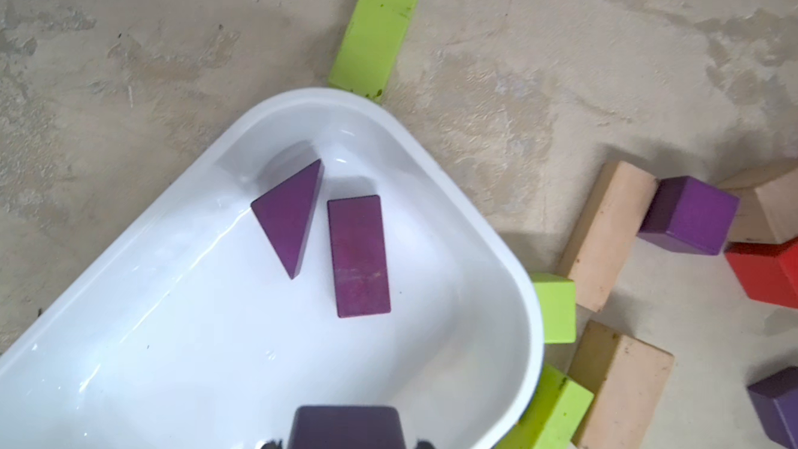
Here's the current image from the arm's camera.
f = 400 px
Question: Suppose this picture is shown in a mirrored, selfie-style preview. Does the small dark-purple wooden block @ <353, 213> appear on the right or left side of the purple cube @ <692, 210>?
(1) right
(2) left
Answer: (1) right

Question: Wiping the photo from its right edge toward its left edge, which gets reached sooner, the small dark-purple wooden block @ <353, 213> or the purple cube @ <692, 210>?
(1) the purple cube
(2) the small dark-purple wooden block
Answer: (1) the purple cube

